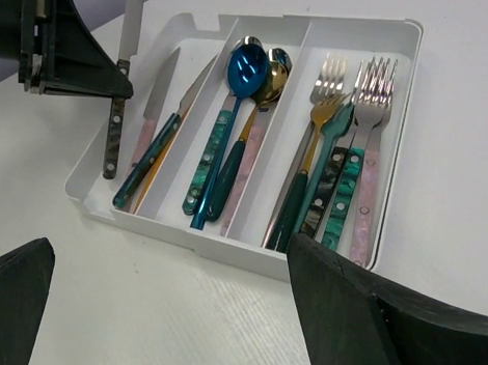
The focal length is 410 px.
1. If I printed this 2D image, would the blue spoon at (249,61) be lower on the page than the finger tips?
nope
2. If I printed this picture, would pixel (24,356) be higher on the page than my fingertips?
nope
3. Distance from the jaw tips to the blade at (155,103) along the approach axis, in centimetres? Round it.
28
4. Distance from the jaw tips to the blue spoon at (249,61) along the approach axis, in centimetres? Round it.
28
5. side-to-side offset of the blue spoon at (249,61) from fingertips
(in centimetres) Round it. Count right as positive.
+7
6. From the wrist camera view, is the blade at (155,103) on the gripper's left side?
yep
